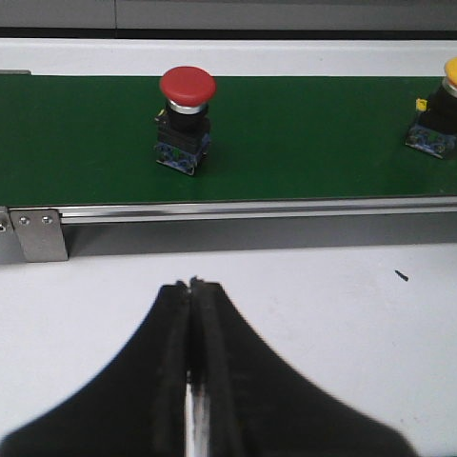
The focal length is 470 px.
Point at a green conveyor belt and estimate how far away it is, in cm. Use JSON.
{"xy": [11, 140], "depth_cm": 38.0}
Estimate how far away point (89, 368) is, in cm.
34.2
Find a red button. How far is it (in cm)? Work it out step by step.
Pixel: (188, 86)
Edge pixels: (160, 86), (215, 86)
Size in pixels = 215 - 160 = 55 px
Actual size ≈ 3.9 cm
Depth = focal length · actual size / size in pixels = 470 · 3.9 / 55 = 33.3 cm
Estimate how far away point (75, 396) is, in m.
0.068
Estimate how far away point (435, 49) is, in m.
0.635
